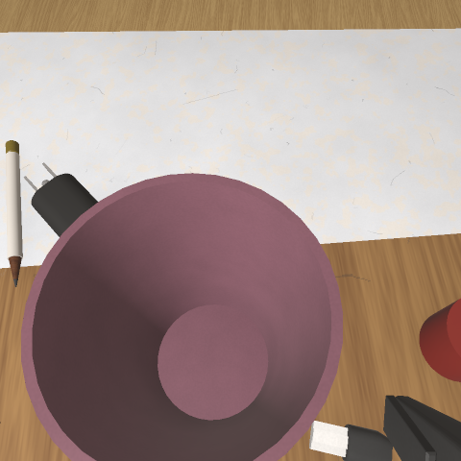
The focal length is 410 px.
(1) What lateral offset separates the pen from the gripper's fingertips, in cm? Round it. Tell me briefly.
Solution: 12 centimeters to the left or so.
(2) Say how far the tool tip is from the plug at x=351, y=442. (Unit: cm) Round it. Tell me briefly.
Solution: Close to 10 centimeters.
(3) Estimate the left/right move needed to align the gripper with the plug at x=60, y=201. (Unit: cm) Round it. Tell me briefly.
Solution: Maybe 8 centimeters to the left.
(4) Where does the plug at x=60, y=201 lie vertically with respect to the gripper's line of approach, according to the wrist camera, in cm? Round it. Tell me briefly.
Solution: Jog 5 centimeters up.
